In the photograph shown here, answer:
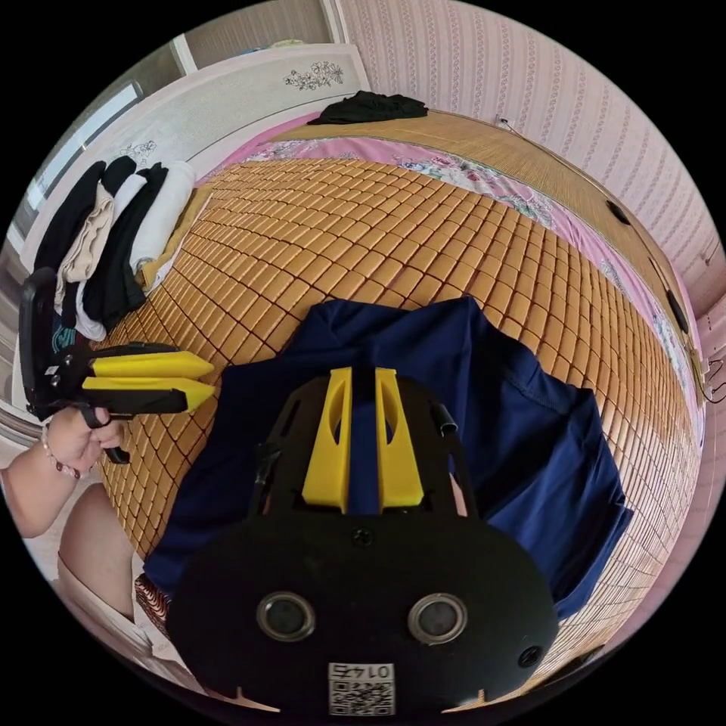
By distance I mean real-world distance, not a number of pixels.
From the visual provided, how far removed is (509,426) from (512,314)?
0.116 metres

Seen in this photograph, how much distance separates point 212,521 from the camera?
14.6 centimetres

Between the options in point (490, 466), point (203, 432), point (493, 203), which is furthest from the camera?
point (493, 203)

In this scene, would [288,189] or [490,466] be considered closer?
[490,466]

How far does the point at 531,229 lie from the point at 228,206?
56.7 centimetres

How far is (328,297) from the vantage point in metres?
0.214

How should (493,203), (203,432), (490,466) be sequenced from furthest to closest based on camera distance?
(493,203) > (203,432) > (490,466)

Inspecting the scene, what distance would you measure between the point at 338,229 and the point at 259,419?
24.8 centimetres

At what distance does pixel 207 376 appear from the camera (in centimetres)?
20.1

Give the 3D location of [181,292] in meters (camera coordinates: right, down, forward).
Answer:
(-0.292, -0.123, 0.249)

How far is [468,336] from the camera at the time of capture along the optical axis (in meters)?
0.170

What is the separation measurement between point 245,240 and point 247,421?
0.883 feet

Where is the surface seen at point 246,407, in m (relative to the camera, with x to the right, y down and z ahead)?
(-0.112, 0.036, 0.181)

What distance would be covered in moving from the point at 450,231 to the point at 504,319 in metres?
0.139

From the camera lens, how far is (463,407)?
0.530 feet

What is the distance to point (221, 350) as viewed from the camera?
0.680 feet

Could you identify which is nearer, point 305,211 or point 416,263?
point 416,263

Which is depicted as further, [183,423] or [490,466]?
[183,423]

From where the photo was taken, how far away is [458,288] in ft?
0.668

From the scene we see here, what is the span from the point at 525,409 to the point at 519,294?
0.431 ft

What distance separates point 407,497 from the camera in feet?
0.189

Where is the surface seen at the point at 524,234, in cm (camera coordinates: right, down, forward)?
(23.9, -20.2, 22.3)

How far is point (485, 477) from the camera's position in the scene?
0.480 ft
